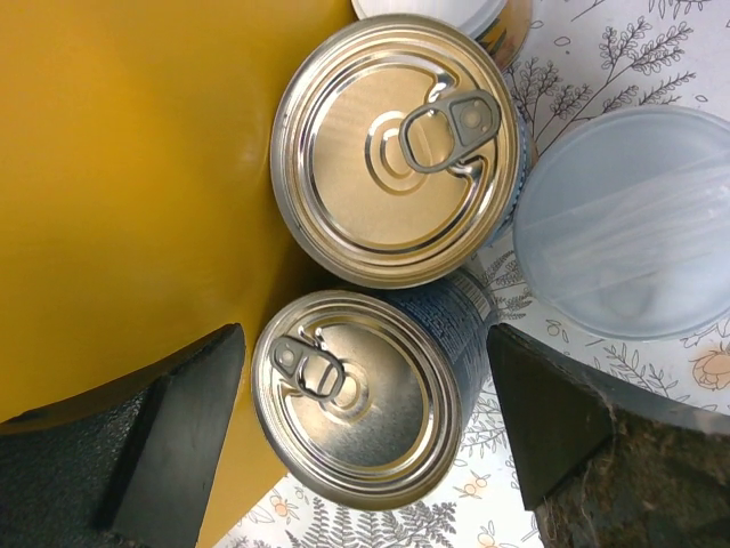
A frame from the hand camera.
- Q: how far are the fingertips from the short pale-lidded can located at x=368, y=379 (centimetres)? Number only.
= 2.4
